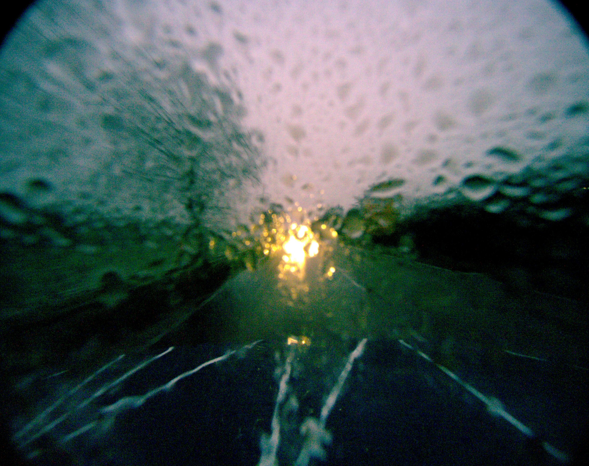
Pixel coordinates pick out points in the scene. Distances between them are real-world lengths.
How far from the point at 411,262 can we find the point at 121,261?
35.3 m

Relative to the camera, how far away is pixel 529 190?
32.9 feet

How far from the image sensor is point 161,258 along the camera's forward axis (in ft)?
102

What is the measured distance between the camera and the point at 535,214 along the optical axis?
10003 mm

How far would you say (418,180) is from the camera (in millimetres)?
20191

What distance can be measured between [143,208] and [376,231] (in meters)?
20.2

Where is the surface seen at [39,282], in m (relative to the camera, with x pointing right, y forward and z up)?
(-20.27, 16.37, -3.68)

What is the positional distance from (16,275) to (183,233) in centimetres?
2235

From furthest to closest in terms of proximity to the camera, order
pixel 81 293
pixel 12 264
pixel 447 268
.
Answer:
pixel 12 264 > pixel 81 293 > pixel 447 268

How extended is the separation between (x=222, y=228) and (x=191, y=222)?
4.53 metres

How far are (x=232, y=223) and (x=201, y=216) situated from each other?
523cm

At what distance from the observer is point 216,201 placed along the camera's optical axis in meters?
13.3

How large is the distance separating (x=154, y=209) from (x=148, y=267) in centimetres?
1865

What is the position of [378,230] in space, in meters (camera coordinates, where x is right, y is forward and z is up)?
(8.83, 22.02, 0.47)

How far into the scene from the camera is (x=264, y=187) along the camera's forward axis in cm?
1587

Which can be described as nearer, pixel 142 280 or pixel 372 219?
pixel 142 280

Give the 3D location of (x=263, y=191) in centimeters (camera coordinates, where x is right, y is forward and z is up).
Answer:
(-240, 1546, 331)

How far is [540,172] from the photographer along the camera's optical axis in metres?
9.51

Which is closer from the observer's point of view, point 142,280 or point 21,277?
point 142,280

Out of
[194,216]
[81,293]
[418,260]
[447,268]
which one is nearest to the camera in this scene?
[447,268]

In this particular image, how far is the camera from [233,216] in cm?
1536

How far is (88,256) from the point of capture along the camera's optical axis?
40330mm
